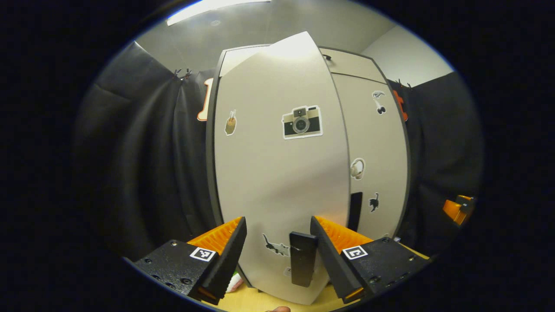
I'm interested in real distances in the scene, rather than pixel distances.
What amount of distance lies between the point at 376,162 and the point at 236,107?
0.329 metres

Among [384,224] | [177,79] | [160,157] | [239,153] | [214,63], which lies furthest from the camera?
[214,63]

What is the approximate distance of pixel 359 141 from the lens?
268mm

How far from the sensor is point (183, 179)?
23.46 inches

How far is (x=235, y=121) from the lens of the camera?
22.6 cm

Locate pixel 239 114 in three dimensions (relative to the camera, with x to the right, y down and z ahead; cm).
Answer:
(-6.6, -8.5, 22.0)

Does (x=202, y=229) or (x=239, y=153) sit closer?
(x=239, y=153)

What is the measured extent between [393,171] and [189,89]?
104.9cm

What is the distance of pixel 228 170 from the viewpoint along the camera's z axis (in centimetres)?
23.4

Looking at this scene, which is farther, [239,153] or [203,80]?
[203,80]

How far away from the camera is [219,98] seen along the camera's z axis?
0.271m

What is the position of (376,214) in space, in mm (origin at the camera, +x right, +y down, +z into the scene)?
(258, 166, 264)

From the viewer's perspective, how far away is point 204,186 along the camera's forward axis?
0.635m

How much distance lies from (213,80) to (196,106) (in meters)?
0.452

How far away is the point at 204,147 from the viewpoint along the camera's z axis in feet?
2.082

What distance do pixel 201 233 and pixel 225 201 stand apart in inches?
24.65

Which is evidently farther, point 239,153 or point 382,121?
point 382,121

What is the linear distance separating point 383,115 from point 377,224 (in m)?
0.336

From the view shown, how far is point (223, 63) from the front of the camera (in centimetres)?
28.7

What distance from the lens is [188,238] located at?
1.678ft

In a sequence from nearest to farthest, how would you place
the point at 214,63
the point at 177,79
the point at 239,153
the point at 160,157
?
the point at 239,153
the point at 160,157
the point at 177,79
the point at 214,63

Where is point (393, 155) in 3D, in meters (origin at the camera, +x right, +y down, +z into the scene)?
(0.304, -0.008, 0.268)

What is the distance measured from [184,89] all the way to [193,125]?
1.040ft
